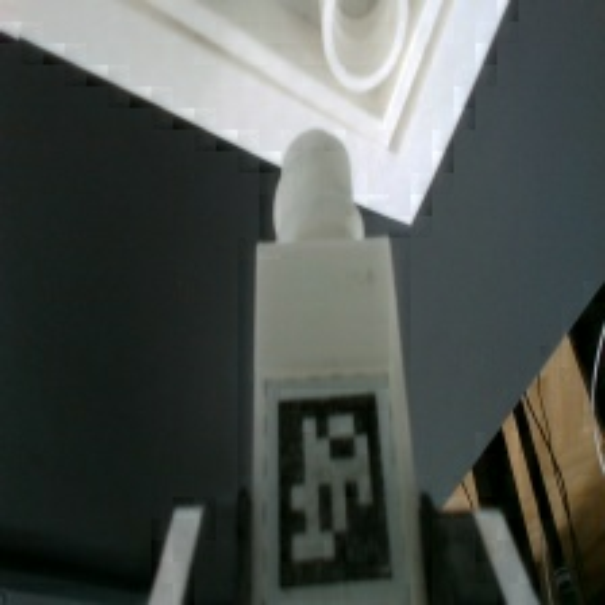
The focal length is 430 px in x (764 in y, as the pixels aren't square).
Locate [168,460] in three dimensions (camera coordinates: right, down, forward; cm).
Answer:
(-11.0, 7.3, 33.9)

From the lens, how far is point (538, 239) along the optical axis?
0.263m

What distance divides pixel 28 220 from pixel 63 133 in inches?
1.69

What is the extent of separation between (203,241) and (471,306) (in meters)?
0.175

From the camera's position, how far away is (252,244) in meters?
0.249

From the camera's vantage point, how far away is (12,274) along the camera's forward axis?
0.245 meters

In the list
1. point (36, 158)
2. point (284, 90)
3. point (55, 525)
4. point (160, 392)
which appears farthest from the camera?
point (55, 525)

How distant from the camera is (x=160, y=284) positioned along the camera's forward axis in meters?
0.258

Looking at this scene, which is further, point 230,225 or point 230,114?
point 230,225

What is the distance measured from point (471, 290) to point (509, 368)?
2.61 inches

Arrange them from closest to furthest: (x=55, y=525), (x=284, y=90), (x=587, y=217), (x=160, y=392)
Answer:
(x=284, y=90), (x=587, y=217), (x=160, y=392), (x=55, y=525)

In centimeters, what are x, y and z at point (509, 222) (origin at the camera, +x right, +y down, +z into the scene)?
(12.1, -2.5, 25.5)

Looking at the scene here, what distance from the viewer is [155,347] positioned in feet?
0.923

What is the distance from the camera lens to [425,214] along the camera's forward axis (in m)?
0.249

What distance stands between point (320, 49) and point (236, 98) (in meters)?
0.038

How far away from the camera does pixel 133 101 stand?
20.6 cm

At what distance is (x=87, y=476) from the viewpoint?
343 mm

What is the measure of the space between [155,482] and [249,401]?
0.331ft

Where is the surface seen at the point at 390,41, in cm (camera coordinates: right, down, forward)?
(3.3, -5.7, 16.9)

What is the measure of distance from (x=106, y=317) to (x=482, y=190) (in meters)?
0.229

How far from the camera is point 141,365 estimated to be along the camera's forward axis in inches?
11.36

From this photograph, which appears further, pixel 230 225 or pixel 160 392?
pixel 160 392

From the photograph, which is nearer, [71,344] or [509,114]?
[509,114]
